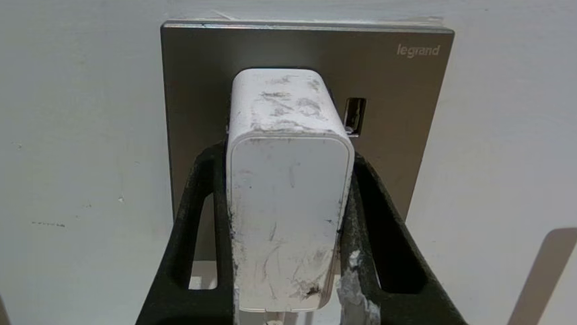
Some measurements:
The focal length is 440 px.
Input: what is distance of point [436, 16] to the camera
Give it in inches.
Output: 5.6 in
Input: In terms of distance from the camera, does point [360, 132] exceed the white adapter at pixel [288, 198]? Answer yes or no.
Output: Yes
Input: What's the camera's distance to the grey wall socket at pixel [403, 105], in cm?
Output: 14.8 cm
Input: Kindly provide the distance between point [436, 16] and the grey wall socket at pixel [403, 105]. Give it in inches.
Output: 1.1 in
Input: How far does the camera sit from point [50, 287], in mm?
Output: 173 mm
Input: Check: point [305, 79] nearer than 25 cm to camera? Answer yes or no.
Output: Yes
